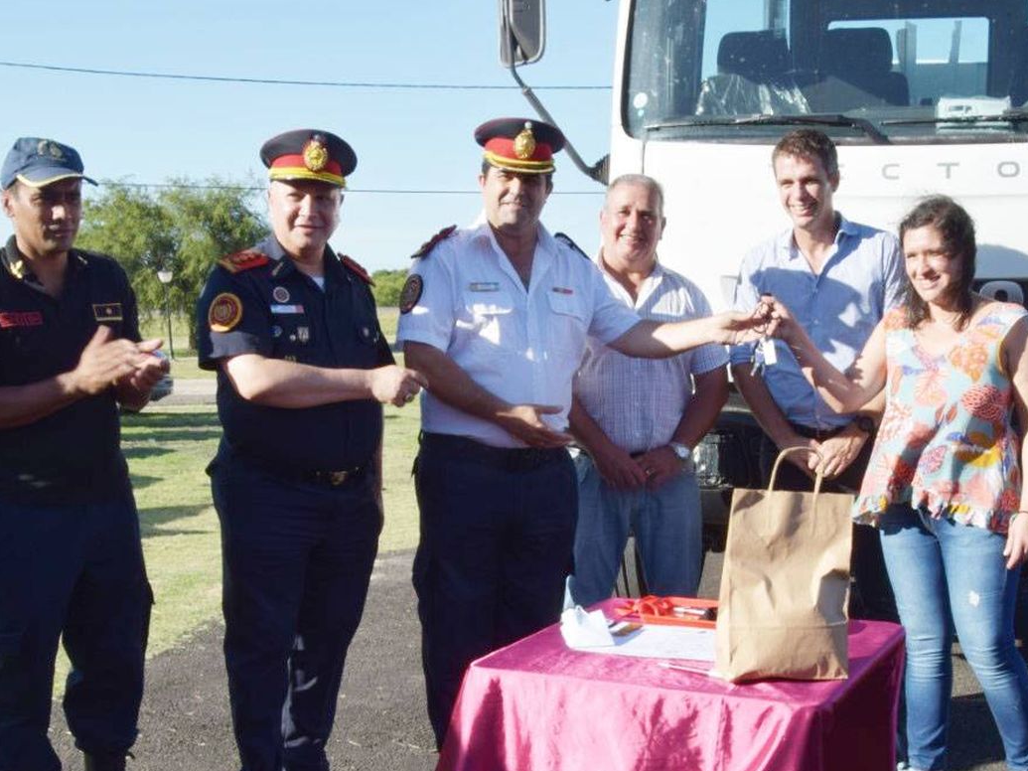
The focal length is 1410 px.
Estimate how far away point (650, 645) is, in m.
3.002
